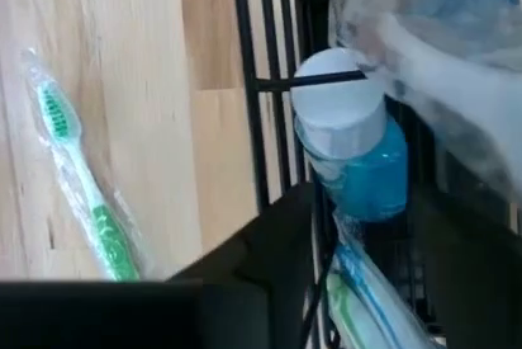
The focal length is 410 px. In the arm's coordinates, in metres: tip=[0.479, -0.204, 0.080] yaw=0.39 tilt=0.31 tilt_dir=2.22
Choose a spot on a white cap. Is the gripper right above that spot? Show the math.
White cap: at (340, 108)
Where the gripper would land: (361, 157)
Gap right in the picture ≈ -0.007 m
Gap up in the picture ≈ 0.023 m
Picture right, in the arm's axes = (cos(yaw), sin(yaw)) = (cos(0.39), sin(0.39)) = (0.925, 0.380)
Picture up, in the arm's axes = (-sin(yaw), cos(yaw)) = (-0.380, 0.925)
Move = gap right × picture right + gap up × picture up = -0.007 × (0.925, 0.380) + 0.023 × (-0.380, 0.925) = (-0.015, 0.019) m
Goal = tip + move = (0.479, -0.204) + (-0.015, 0.019) = (0.464, -0.185) m
Length of the move = √((-0.015)² + 0.019²) = 0.024 m
Lined up (within 0.02 m)? 0.024 ≥ 0.02, so no
